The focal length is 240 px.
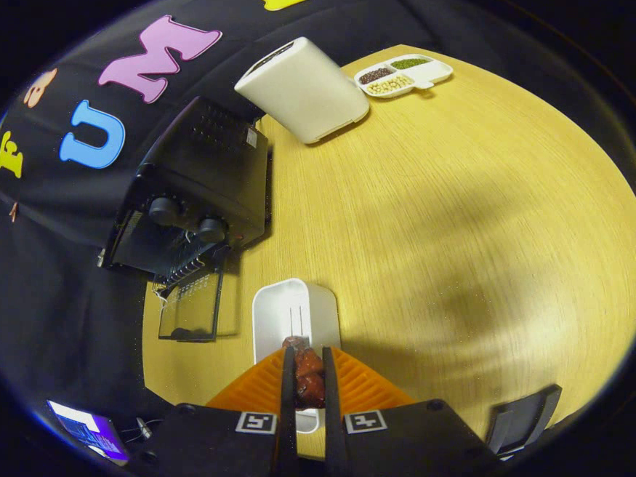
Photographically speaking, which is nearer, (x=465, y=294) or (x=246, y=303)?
(x=465, y=294)

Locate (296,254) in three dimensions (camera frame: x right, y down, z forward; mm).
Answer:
(-26, 22, 284)

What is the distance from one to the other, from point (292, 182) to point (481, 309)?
11.99 inches

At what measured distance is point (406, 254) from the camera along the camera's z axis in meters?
0.201

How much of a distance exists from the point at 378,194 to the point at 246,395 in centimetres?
23.3

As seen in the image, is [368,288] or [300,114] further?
[300,114]

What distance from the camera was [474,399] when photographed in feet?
0.351

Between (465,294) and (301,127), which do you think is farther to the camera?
(301,127)

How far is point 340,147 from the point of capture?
1.028ft

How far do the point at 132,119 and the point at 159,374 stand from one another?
0.917 m

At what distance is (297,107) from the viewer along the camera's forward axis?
0.846 ft

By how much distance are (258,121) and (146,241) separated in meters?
0.466

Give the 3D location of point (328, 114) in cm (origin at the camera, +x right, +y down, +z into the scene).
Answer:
(1.5, -18.8, 27.4)

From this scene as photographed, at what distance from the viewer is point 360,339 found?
0.194 m

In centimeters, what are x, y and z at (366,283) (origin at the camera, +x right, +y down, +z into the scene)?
(4.6, 4.8, 21.4)

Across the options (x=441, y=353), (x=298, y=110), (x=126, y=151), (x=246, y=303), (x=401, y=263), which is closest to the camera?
(x=441, y=353)

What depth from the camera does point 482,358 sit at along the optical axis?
0.401 feet

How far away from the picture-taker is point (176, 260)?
0.407 metres

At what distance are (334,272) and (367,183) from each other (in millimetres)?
119

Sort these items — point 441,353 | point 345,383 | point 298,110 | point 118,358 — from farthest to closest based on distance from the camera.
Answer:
point 118,358, point 298,110, point 441,353, point 345,383

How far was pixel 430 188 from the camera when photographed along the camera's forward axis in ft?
0.686

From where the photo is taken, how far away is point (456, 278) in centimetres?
16.5

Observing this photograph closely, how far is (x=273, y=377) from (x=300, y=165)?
13.03 inches
